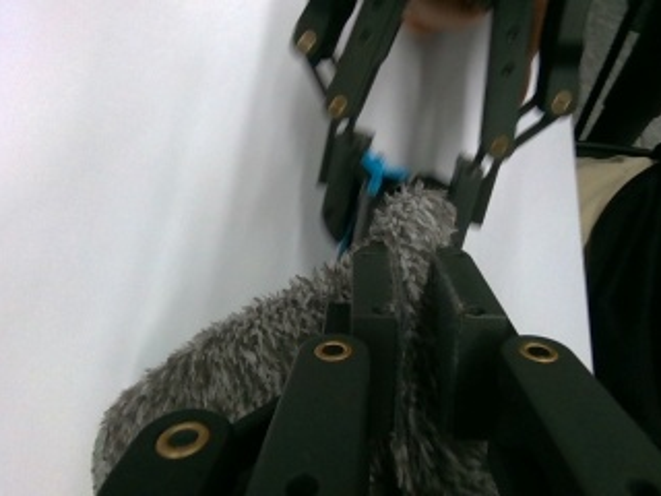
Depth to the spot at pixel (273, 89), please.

approx. 22.0 cm

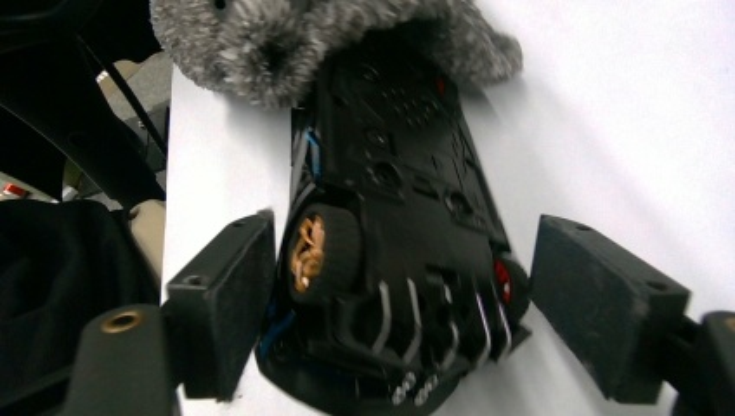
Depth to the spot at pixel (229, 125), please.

approx. 20.5 cm

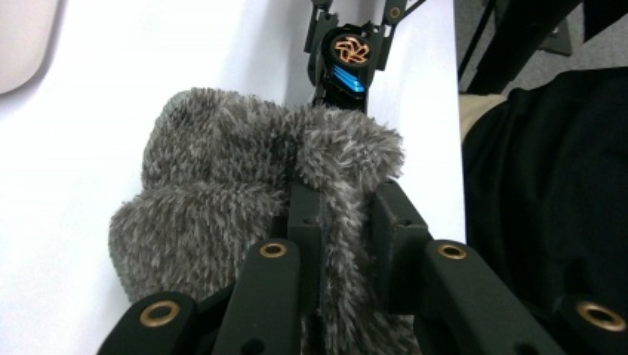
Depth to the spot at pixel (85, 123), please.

approx. 19.4 cm

